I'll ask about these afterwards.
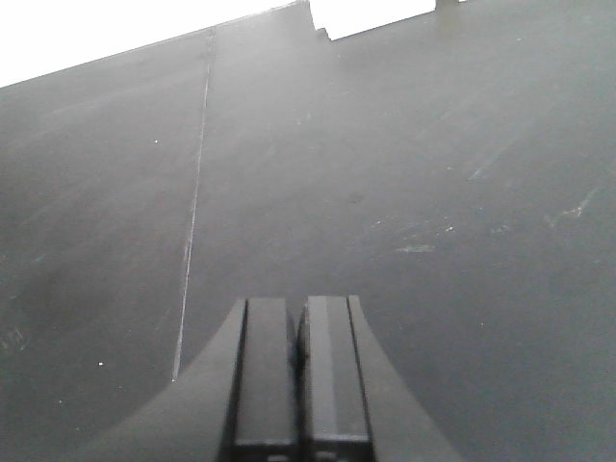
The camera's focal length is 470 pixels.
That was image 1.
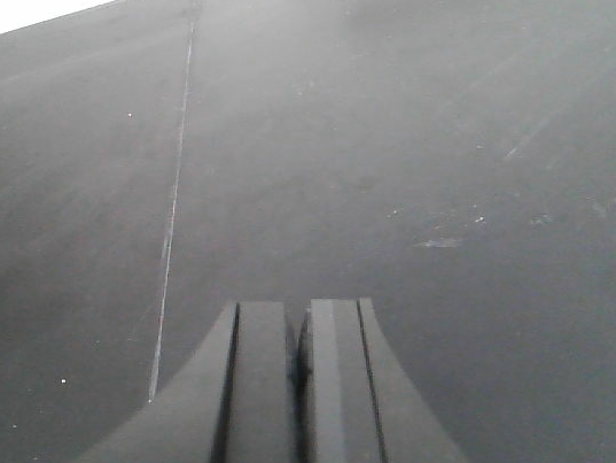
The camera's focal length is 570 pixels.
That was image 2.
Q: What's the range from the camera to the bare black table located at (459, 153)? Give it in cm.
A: Approx. 33.7 centimeters.
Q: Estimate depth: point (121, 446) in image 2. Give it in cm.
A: Approx. 7.3 centimeters.
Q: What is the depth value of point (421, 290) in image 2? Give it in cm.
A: Approx. 27.0 centimeters.
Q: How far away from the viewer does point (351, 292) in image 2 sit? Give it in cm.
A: Approx. 28.6 centimeters.
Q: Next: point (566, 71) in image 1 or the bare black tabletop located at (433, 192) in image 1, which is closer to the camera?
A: The bare black tabletop located at (433, 192) in image 1.
